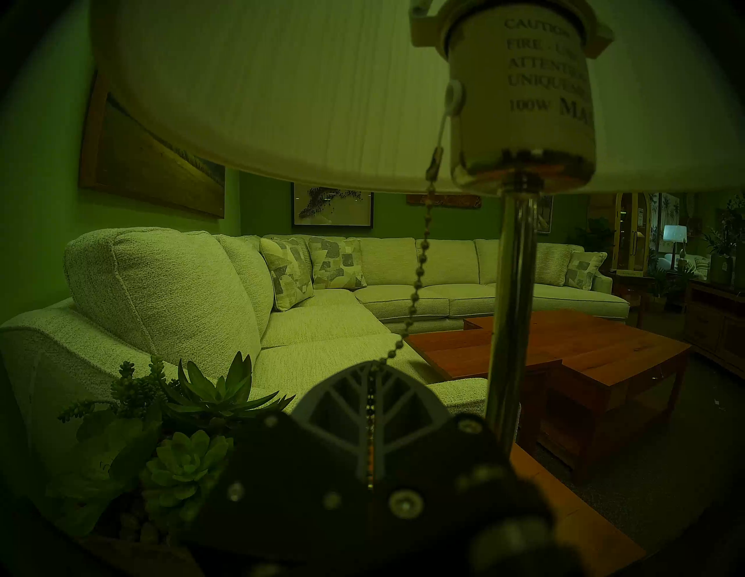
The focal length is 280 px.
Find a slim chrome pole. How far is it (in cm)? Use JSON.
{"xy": [516, 267], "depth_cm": 8.8}
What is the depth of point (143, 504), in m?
0.171
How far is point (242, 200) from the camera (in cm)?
249.3
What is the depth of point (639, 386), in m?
0.921
